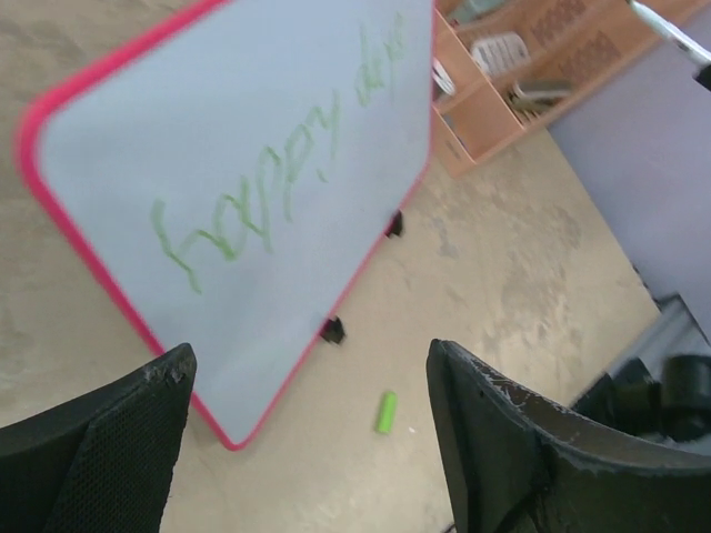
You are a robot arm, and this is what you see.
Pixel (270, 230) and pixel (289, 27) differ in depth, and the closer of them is pixel (289, 27).
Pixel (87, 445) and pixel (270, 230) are 25.4 centimeters apart.
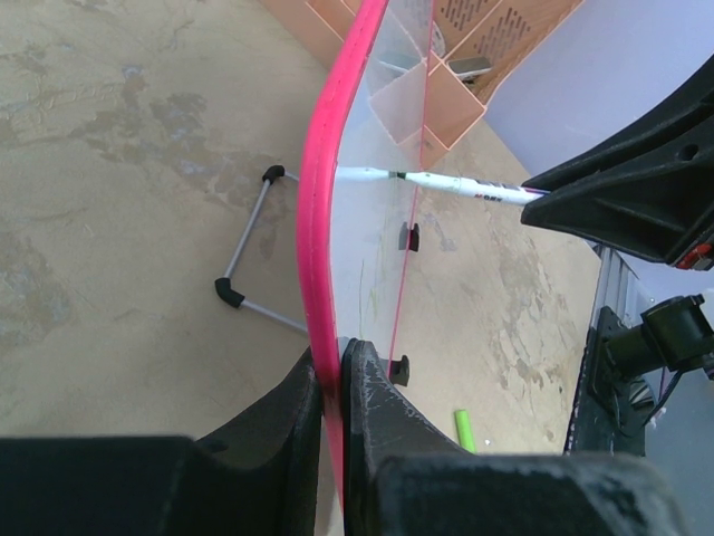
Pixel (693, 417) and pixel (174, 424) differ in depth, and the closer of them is pixel (174, 424).
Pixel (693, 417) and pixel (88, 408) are 84.9 centimeters apart.
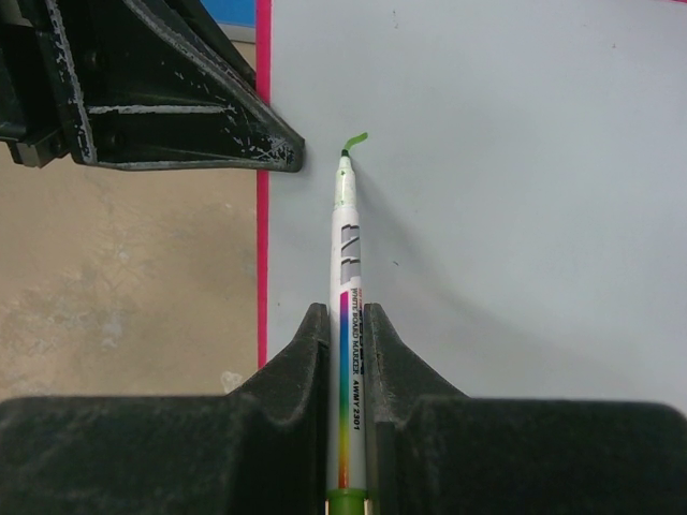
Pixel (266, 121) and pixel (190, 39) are 3.8 centimeters apart.
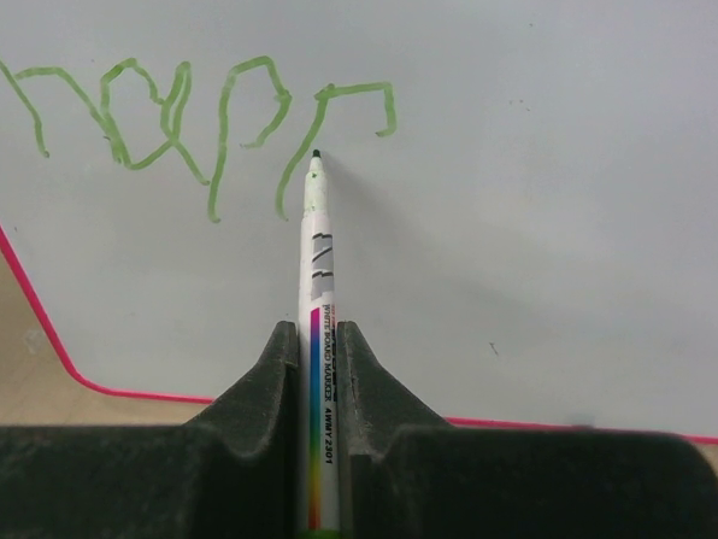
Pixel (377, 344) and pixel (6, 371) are 25.7 centimeters apart.
